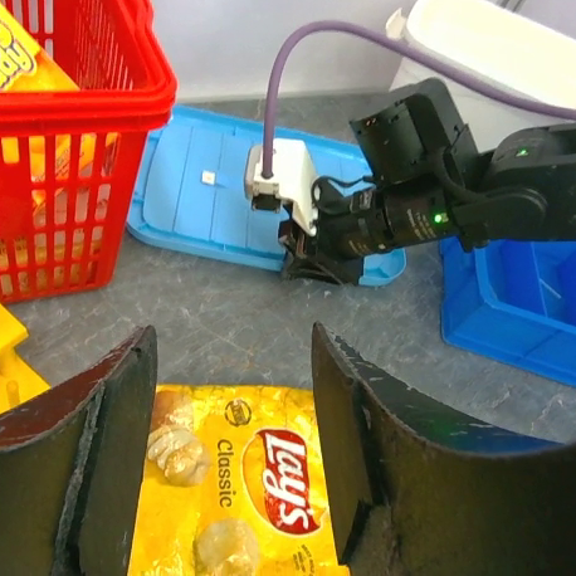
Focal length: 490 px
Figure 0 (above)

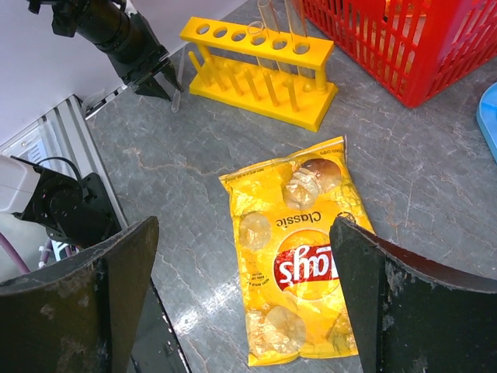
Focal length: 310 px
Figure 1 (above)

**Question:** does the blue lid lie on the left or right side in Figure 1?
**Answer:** right

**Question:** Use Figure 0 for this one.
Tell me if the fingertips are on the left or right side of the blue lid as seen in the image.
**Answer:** right

